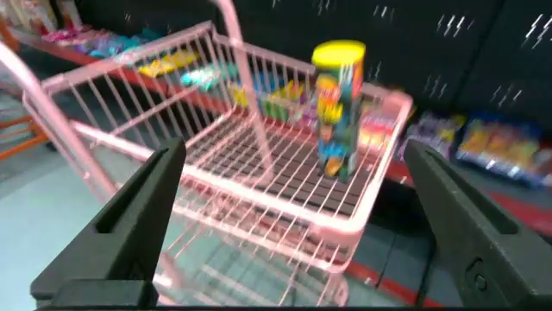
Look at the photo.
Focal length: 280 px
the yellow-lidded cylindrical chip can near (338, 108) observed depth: 0.408 m
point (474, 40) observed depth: 0.711 m
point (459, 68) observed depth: 0.763 m
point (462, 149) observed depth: 0.646 m
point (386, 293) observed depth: 0.863 m
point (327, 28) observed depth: 0.873 m
